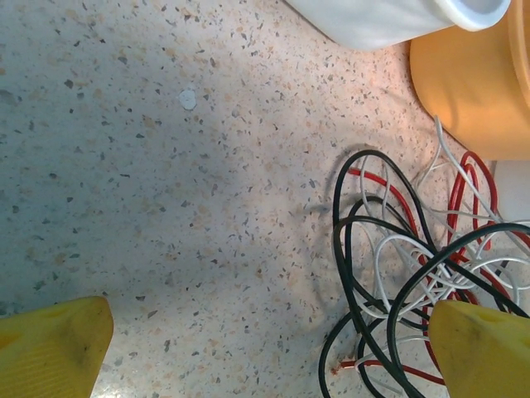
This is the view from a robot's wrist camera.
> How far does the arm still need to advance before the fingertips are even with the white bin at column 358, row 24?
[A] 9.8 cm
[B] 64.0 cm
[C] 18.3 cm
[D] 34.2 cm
A
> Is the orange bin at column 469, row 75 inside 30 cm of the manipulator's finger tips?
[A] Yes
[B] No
A
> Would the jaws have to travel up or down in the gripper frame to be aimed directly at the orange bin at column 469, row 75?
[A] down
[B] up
B
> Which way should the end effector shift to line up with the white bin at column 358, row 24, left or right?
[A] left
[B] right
B
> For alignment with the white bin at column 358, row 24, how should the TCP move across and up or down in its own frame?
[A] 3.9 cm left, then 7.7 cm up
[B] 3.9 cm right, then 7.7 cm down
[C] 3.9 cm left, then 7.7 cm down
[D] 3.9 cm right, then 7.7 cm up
D
